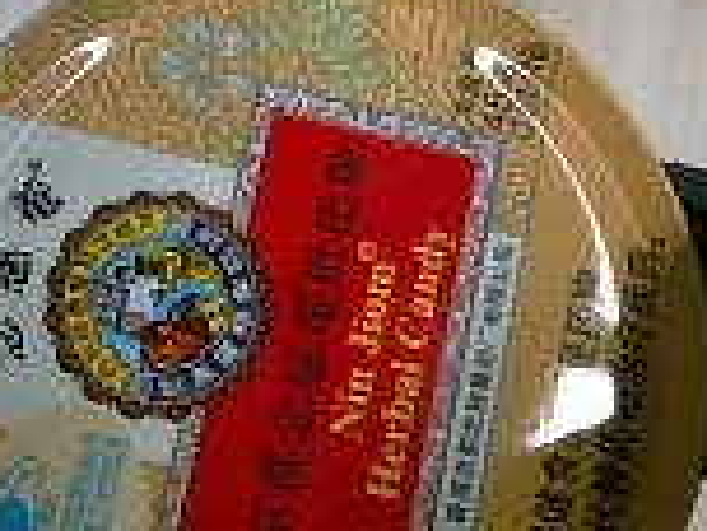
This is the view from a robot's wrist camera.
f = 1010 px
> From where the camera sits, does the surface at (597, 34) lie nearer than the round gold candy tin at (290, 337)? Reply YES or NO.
NO.
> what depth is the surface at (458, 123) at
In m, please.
0.084m.
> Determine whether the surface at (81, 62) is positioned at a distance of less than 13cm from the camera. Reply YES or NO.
YES.
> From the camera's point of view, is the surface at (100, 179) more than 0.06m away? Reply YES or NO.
YES.
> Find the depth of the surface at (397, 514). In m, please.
0.082m.
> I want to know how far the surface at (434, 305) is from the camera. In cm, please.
8.3cm.
